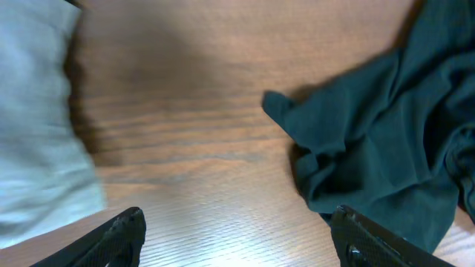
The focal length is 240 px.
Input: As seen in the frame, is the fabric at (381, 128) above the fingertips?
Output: Yes.
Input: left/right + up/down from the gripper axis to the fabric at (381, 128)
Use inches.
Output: It's 6.4 in to the right and 1.7 in down.
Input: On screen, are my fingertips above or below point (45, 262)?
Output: The fingertips appear above point (45, 262) in the image.
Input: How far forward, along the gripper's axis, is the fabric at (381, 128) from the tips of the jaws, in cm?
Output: Approximately 17.8 cm.
